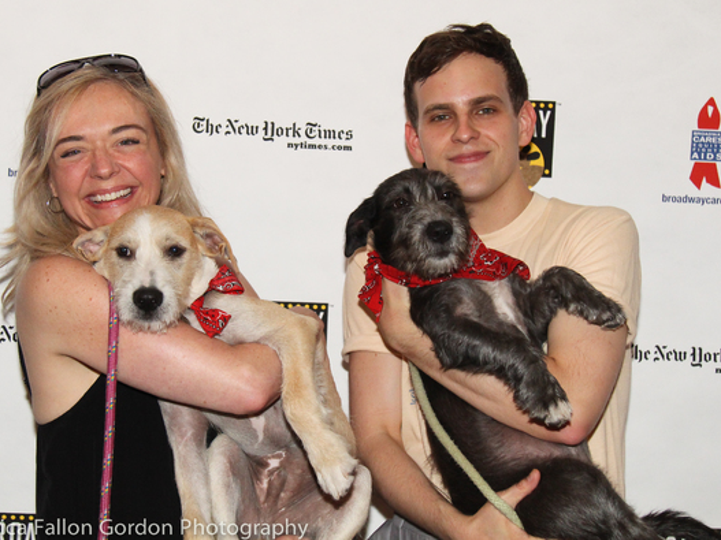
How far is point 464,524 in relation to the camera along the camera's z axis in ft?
8.23

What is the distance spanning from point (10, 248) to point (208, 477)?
2.22m

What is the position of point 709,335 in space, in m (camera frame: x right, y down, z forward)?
(2.28, 0.43, 3.90)

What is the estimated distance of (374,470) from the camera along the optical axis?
2.84 m

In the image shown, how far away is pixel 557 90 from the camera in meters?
3.93

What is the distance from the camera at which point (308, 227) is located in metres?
3.91

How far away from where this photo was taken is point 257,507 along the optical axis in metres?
2.69

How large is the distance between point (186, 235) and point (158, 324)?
511 mm

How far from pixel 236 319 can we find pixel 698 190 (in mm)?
3162

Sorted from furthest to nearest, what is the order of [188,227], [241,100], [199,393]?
1. [241,100]
2. [188,227]
3. [199,393]

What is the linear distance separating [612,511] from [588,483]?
0.13m

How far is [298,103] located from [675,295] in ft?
9.14

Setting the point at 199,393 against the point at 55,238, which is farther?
the point at 55,238

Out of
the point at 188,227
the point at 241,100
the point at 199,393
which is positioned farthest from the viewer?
the point at 241,100

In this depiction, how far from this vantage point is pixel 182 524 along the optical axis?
236 centimetres

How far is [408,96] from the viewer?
3202 mm

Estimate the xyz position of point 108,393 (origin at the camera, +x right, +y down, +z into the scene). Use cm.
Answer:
(-86, 42, 201)

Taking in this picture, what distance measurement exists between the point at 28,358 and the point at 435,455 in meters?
1.81

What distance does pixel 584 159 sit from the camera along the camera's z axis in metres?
3.94

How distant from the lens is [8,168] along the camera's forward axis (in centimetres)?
370

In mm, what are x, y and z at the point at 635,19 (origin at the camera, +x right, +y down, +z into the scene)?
(1790, -1631, 3878)

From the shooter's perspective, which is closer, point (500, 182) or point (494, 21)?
point (500, 182)

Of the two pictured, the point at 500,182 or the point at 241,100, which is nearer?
the point at 500,182
